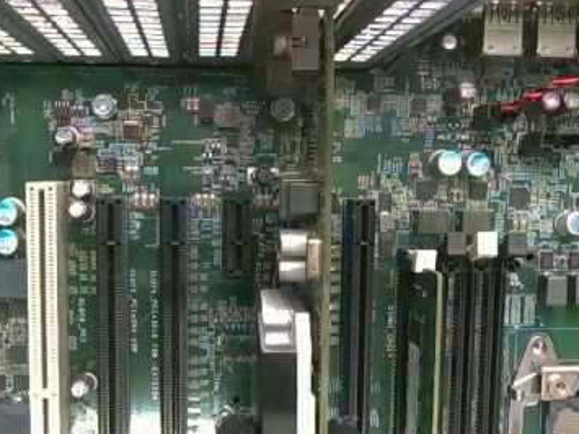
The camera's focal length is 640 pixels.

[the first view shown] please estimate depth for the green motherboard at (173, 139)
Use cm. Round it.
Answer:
~21 cm.
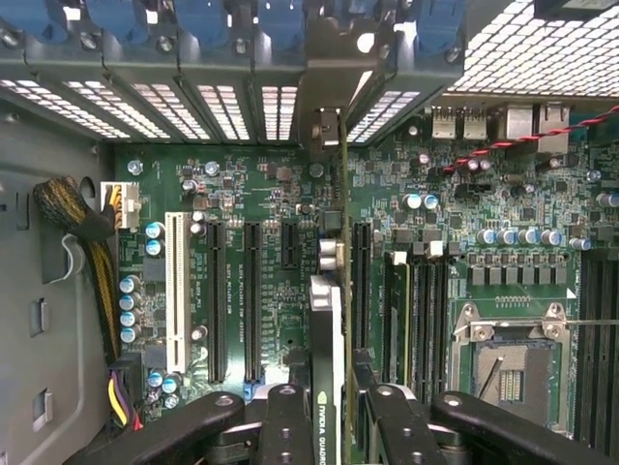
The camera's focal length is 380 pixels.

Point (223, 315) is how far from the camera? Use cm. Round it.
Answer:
~22 cm.
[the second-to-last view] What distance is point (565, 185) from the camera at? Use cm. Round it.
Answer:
~23 cm.
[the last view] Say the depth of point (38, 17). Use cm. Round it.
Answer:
~9 cm.
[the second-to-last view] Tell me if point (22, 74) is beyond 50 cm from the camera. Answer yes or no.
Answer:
No.
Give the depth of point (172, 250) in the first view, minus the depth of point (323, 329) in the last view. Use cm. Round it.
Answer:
7 cm.
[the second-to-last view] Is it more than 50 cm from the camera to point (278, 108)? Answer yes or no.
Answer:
No.
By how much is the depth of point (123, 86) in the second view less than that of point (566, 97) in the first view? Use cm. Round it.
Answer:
10 cm.
